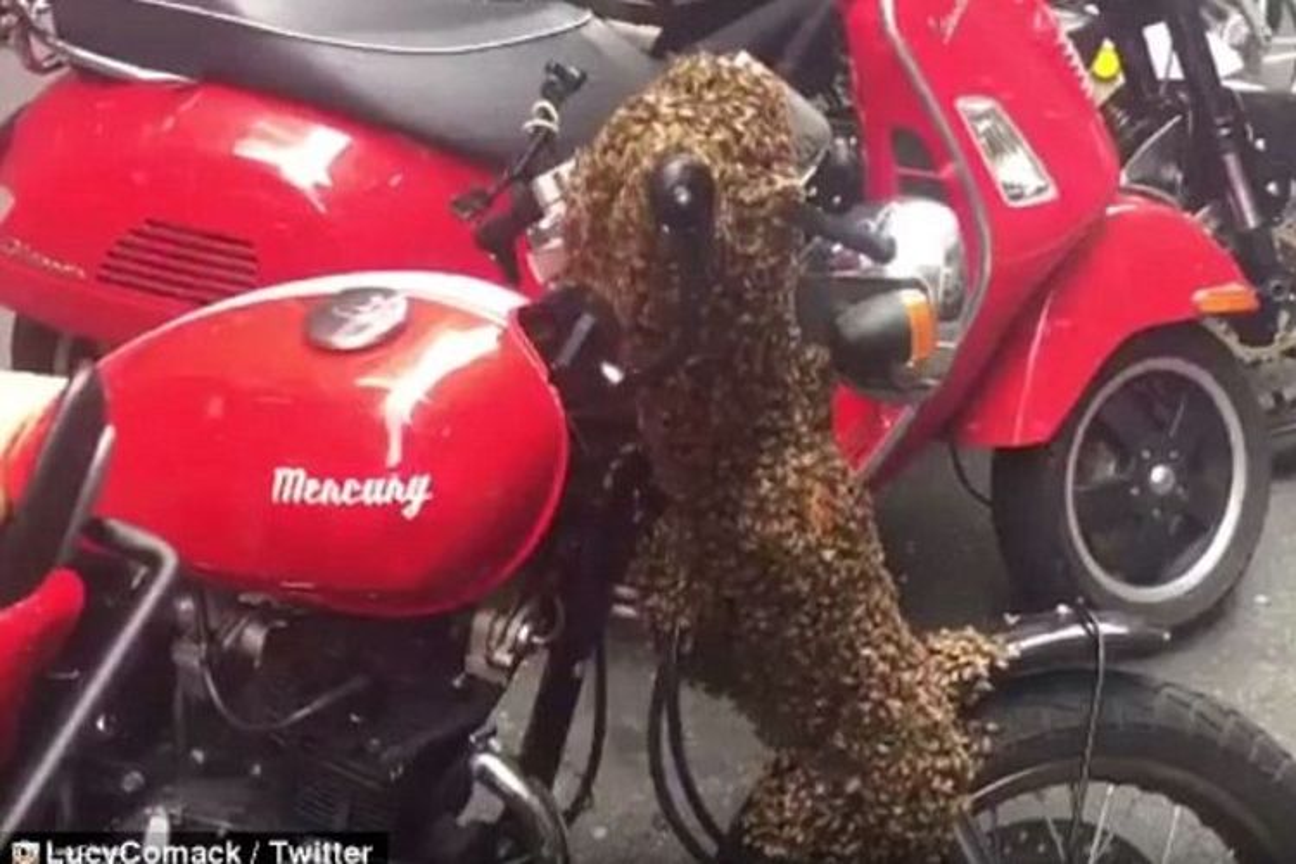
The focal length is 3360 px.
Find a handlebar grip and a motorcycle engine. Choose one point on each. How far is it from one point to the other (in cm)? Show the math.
Handlebar grip: pixel (845, 232), depth: about 326.0 cm
Motorcycle engine: pixel (289, 726), depth: about 345.5 cm
Difference across the image: about 74.9 cm
Depth difference = 345.5 - 326.0 = 19.5 cm
Distance = sqrt(difference across the image^2 + depth difference^2) = sqrt(74.9^2 + 19.5^2) = 77.4 cm
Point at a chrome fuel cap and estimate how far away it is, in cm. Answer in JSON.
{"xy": [356, 318], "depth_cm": 343.2}
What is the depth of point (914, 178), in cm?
482.7
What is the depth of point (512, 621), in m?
3.505
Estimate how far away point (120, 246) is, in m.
4.790
